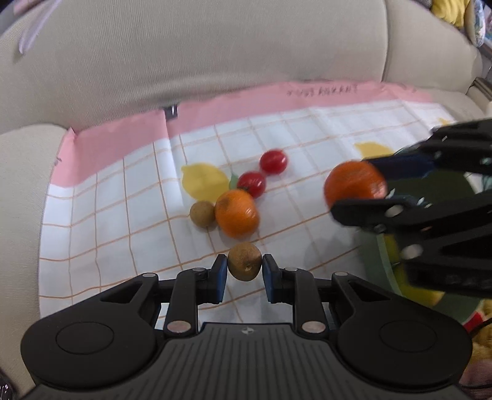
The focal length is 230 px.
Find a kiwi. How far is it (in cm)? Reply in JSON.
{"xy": [244, 261], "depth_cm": 14.5}
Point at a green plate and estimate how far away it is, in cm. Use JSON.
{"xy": [381, 255], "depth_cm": 16.1}
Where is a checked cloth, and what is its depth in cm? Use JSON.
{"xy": [108, 215], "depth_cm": 24.0}
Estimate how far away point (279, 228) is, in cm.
23.6
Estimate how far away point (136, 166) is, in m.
0.27
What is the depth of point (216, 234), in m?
0.23
